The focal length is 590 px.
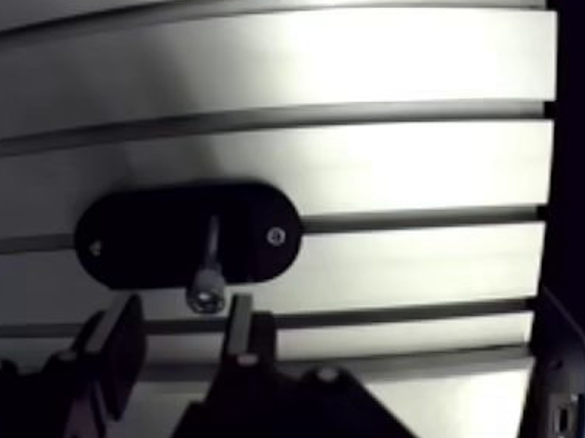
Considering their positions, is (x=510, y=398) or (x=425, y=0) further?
(x=510, y=398)

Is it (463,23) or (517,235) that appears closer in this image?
(463,23)

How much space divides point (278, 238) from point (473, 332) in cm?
11.4

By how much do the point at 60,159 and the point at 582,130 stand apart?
1.23 metres

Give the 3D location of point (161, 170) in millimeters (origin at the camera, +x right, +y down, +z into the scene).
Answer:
(-58, -22, 257)

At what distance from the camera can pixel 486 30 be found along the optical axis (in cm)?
23.3

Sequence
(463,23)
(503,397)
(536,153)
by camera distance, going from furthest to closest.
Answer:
1. (503,397)
2. (536,153)
3. (463,23)

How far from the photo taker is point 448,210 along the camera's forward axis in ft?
0.88

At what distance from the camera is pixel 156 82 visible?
24.2 cm

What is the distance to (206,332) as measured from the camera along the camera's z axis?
0.953 feet

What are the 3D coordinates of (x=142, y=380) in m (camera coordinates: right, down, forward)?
(-0.077, 0.082, 0.290)

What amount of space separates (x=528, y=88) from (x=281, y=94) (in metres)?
0.11

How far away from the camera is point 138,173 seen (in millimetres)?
257

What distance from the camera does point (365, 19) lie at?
233mm

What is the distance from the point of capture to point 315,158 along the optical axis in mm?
255

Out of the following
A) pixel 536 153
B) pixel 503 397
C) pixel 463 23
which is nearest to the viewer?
pixel 463 23

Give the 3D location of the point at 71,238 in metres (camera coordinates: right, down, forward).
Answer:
(-0.107, 0.008, 0.274)

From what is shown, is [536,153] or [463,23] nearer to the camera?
[463,23]

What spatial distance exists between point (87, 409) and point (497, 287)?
0.706 feet

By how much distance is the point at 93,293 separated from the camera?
28.0 cm

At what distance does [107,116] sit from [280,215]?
3.43 inches

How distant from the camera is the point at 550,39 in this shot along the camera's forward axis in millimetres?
233

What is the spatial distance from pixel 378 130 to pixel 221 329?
124 millimetres
